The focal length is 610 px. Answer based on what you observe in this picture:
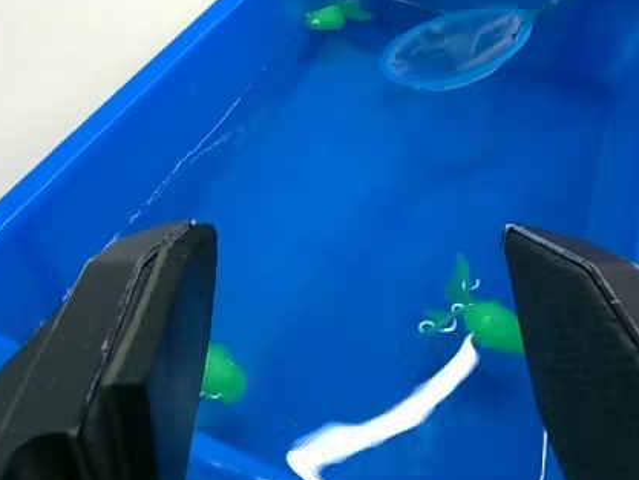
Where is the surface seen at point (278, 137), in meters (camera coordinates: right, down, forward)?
(-0.020, -0.049, 0.285)

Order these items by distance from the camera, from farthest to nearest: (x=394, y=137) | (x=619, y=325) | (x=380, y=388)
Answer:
(x=394, y=137)
(x=380, y=388)
(x=619, y=325)

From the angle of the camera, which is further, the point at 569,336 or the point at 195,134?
the point at 195,134

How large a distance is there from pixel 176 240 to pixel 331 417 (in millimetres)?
135

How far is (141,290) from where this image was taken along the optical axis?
0.223ft

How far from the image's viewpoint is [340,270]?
0.237 m

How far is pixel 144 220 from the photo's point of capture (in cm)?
24.4

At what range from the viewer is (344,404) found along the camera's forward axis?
201 millimetres

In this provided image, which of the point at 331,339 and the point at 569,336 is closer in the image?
the point at 569,336

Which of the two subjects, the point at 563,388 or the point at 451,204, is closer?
the point at 563,388

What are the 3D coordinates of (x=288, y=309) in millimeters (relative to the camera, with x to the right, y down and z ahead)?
(-12, 25, 226)

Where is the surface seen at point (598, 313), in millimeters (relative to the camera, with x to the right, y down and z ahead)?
(31, 8, 67)

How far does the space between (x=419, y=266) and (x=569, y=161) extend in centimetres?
10.5

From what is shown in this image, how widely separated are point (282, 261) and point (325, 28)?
163 millimetres

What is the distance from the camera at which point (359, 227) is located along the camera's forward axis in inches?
9.90

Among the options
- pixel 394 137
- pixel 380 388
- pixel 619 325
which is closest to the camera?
pixel 619 325

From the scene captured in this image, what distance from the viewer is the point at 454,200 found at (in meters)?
0.262

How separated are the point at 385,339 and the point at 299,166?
9.4 cm

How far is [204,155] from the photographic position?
276 mm

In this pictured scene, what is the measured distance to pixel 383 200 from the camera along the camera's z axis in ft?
0.859

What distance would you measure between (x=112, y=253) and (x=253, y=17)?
22.4cm

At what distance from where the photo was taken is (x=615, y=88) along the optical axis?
313mm

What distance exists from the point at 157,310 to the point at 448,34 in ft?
0.935
